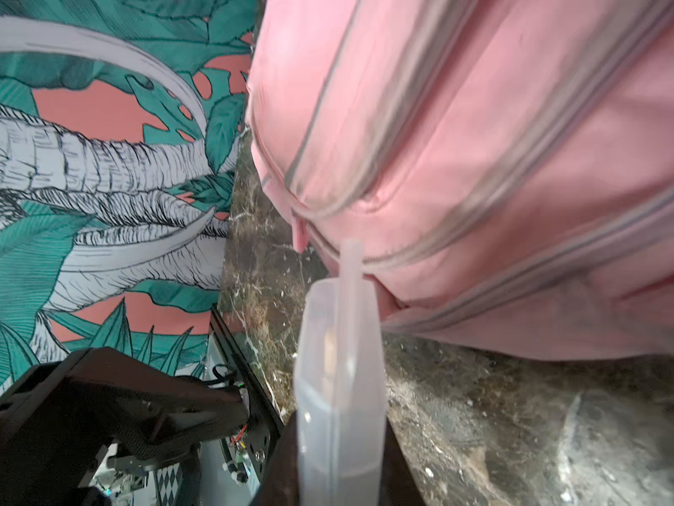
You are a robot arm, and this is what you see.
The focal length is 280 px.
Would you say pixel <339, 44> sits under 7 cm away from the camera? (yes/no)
No
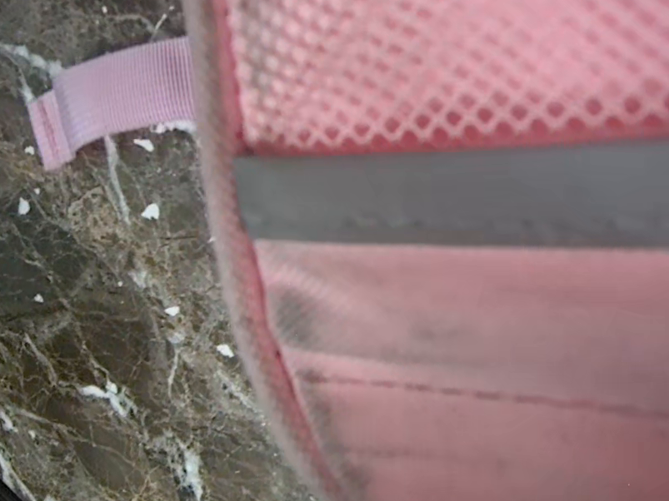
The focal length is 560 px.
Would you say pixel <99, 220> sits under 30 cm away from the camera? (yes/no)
Yes
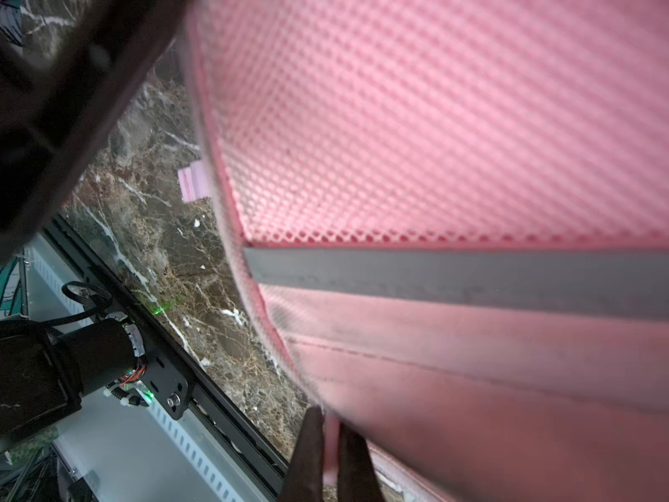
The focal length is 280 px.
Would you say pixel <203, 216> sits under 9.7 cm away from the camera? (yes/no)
No
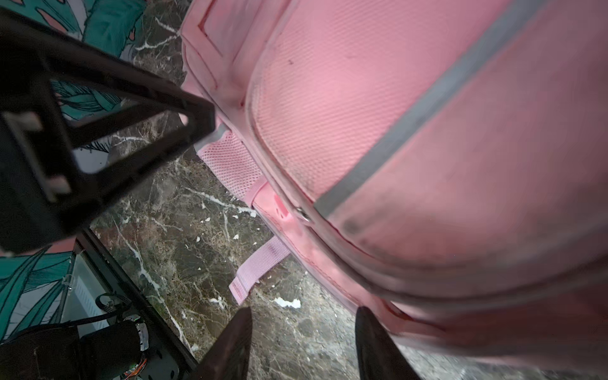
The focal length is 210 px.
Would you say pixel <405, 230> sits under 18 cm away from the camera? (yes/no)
Yes
